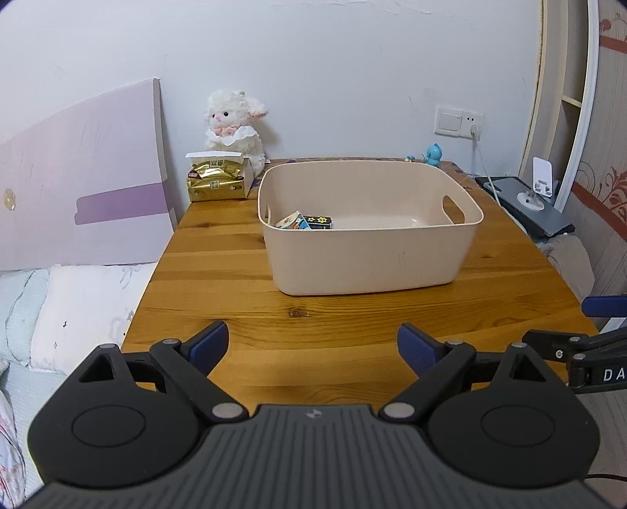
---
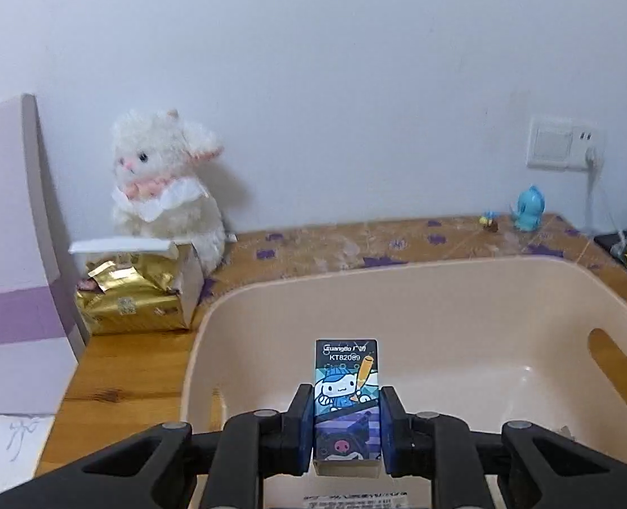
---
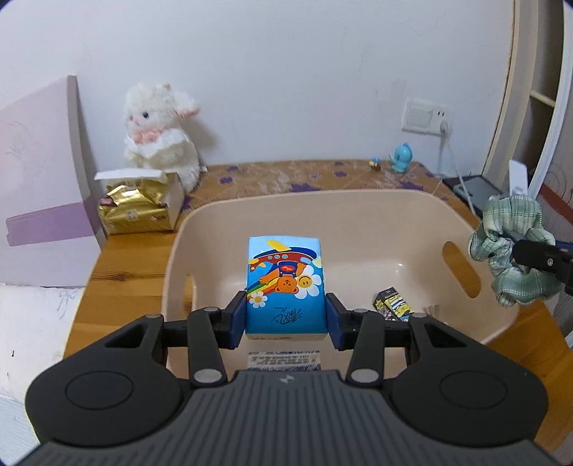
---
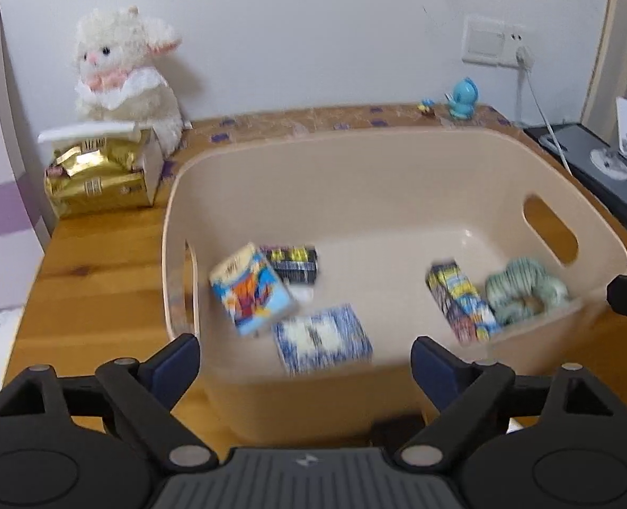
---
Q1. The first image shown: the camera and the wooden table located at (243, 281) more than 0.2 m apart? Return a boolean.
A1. True

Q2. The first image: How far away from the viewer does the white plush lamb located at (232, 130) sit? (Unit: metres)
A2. 0.628

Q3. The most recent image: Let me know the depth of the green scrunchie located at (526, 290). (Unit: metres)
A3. 0.279

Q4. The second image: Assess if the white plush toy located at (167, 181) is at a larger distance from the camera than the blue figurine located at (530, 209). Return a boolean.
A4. False

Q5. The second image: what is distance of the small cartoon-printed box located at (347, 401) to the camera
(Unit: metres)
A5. 0.135

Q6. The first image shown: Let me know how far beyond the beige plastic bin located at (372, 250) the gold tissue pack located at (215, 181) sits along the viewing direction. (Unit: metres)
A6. 0.262

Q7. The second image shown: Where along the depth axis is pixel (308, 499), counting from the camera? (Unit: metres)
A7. 0.253

